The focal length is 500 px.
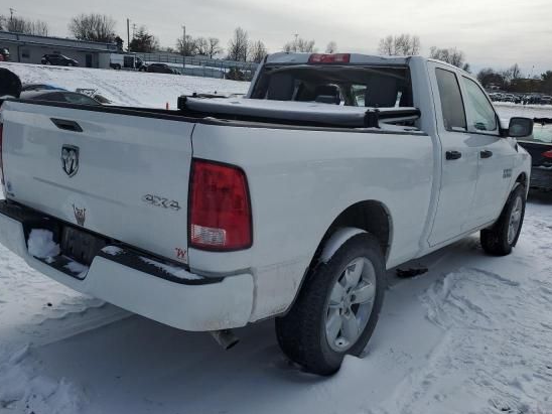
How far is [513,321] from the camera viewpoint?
4.00 m

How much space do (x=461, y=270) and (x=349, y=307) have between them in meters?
2.53

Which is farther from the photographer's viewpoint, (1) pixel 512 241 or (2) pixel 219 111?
(1) pixel 512 241

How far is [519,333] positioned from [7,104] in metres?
3.96

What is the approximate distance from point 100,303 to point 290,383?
171cm

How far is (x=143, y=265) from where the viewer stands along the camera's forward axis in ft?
7.56

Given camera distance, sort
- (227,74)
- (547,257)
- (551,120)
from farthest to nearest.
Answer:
(227,74), (551,120), (547,257)

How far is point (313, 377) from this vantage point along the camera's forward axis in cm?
300

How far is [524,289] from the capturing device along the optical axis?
15.5 feet

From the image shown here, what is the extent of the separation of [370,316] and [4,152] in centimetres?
261

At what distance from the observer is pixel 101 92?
29.2 meters

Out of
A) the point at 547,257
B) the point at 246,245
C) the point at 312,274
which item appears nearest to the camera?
the point at 246,245

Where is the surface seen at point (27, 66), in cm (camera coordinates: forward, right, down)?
(3241, -1627, -917)

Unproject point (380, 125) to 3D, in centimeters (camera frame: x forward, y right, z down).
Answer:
(346, 72, -56)

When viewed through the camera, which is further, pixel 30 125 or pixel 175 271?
pixel 30 125

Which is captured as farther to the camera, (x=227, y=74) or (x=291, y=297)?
(x=227, y=74)

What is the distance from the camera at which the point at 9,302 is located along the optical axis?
145 inches

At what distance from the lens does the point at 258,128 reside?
227 cm

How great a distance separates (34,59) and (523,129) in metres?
63.7

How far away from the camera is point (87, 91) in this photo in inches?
885

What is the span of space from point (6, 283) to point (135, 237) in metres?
2.20

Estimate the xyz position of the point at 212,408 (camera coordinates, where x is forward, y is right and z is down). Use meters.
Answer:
(2.68, -0.34, 1.08)

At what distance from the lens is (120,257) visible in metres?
2.38
